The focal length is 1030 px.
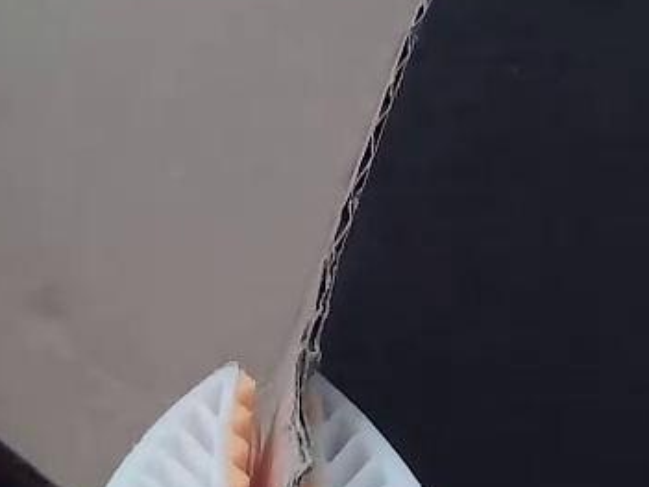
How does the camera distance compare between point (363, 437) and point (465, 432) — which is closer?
point (363, 437)

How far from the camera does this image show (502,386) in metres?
0.297

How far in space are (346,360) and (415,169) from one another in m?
0.066

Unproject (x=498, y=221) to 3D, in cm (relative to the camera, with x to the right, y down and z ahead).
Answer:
(5.5, -0.7, 31.7)

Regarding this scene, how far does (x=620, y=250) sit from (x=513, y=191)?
0.040m

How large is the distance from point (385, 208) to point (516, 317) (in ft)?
0.179

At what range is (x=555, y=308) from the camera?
1.000 ft

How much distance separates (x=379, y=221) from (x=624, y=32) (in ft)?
0.369

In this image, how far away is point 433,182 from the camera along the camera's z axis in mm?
324

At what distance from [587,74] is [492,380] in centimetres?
11.1

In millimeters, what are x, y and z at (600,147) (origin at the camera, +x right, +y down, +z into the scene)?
(91, -31, 323)

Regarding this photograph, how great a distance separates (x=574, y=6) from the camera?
34.4cm

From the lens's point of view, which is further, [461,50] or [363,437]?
[461,50]

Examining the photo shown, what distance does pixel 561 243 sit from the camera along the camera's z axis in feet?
1.024

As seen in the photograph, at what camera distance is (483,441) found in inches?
11.50

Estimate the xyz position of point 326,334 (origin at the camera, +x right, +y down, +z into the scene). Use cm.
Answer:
(0.1, 2.7, 31.0)

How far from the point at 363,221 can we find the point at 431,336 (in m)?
0.043

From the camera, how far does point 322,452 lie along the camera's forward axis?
5.25 inches

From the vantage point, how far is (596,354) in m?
0.298

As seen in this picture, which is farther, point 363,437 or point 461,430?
point 461,430

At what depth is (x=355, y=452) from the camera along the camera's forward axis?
0.133 m
